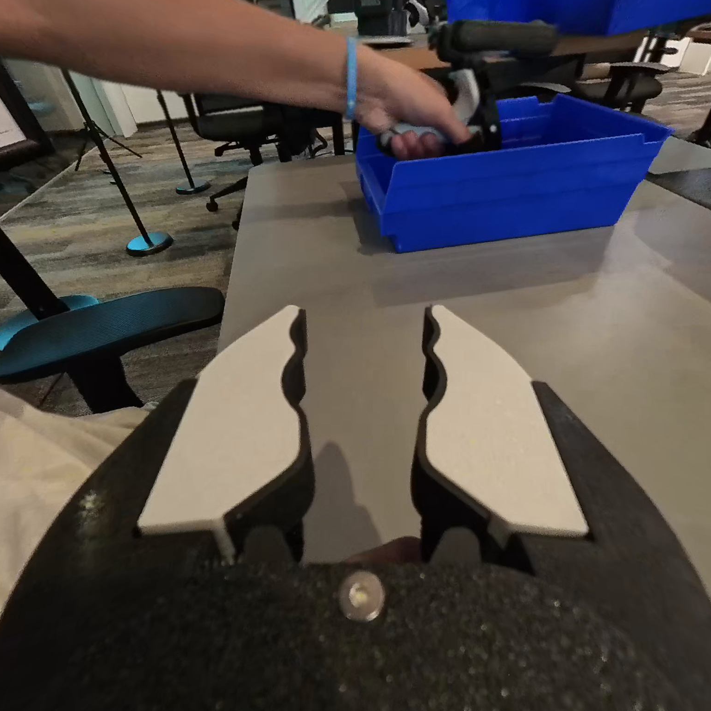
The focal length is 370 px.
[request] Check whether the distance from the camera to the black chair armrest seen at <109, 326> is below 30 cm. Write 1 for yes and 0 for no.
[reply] 0
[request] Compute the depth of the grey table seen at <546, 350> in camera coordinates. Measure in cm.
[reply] 29.1 cm
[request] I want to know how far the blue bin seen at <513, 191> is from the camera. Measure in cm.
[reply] 37.0 cm
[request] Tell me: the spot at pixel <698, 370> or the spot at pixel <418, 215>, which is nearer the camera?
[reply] the spot at pixel <698, 370>
